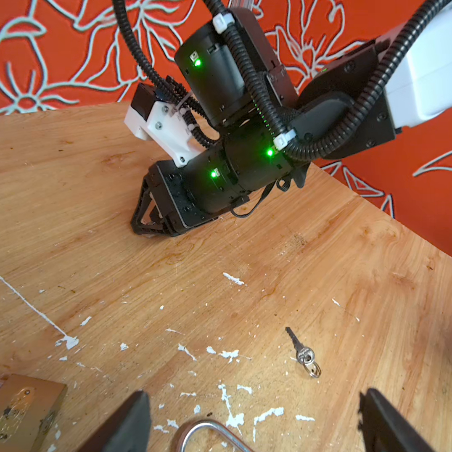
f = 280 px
To reach the small silver key, which way would the padlock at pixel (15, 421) need to slide across the image, right or left?
[A] right [B] left
Answer: [A]
Would the fingertips end up beyond the small silver key if the gripper moved forward exactly 300 mm?
[A] Yes [B] No
Answer: [A]
